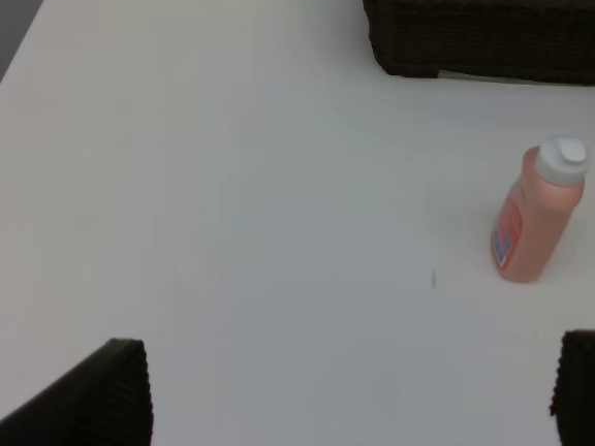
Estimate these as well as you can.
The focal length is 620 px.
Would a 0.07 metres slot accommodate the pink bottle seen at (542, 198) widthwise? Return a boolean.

True

